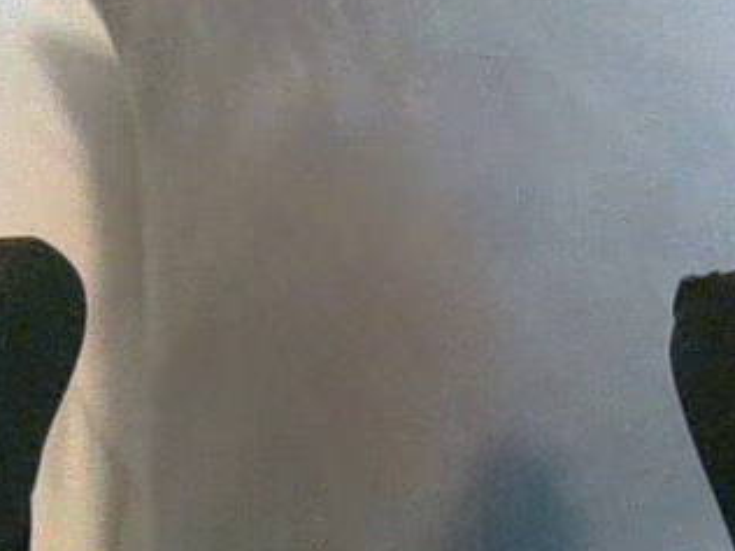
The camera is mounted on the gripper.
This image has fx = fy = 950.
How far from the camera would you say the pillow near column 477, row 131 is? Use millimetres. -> around 203 millimetres
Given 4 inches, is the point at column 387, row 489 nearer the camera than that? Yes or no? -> no
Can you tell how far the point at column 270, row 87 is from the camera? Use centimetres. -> around 23 centimetres
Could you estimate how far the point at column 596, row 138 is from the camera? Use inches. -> around 8 inches
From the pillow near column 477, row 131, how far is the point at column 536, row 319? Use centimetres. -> around 6 centimetres
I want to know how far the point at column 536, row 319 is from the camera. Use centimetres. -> around 16 centimetres
